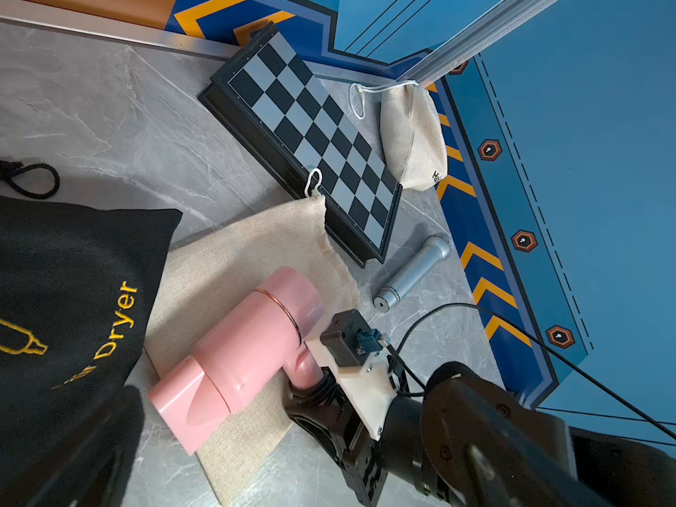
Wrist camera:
Would turning the camera left swing it away from or toward the beige cloth bag near (214, 271)?
A: away from
B: toward
B
Which vertical edge of the picture, right or left, is nearest to the beige cloth bag near (214, 271)?
A: right
B: left
B
